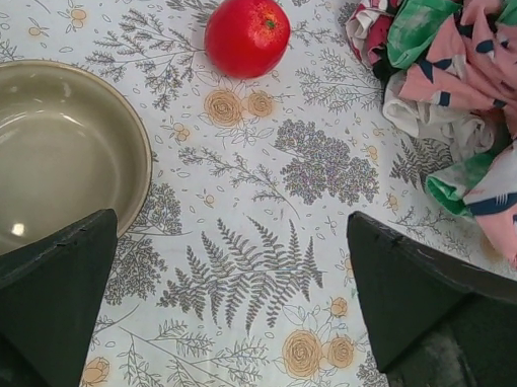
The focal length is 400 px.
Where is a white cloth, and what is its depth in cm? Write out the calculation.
Pixel: (468, 135)
Edges: (385, 91), (487, 150)
Span in the image = √((487 - 385)² + (150 - 91)²) = 118 px
True span ≈ 12.6 cm
Distance = focal length · true span / span in the image = 400 · 12.6 / 118 = 42.7 cm
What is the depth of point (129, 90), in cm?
35.4
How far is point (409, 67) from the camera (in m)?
0.441
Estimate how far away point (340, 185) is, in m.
0.411
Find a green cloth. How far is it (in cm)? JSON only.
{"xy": [423, 12], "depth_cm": 44.9}
